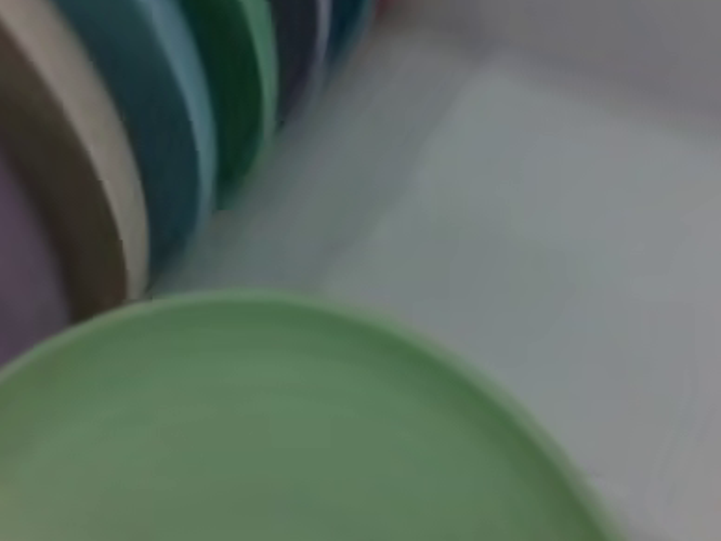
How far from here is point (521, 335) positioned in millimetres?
434

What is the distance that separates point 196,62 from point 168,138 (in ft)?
0.080

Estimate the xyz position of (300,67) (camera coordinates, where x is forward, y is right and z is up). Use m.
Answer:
(0.397, -0.021, 0.072)

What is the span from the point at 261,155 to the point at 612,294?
0.152 meters

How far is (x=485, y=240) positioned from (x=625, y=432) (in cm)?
10.4

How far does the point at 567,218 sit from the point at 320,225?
105 mm

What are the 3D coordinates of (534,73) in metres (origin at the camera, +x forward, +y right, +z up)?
(0.497, 0.078, 0.088)

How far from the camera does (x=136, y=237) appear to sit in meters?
0.333

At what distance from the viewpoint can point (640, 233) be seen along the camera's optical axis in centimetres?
45.7

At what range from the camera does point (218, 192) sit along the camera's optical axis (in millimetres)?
402

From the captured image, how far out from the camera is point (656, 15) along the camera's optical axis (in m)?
0.430

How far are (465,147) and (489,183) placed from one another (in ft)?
0.077

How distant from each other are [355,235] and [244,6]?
0.152m

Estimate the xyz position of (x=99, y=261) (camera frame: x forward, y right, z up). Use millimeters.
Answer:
(332, -76, 3)

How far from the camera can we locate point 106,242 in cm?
32.6

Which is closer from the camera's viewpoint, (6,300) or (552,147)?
(6,300)

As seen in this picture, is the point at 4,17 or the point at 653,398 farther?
the point at 653,398

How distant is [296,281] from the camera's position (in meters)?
0.465

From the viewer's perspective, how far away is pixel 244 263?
1.559 feet

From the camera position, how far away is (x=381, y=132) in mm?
511
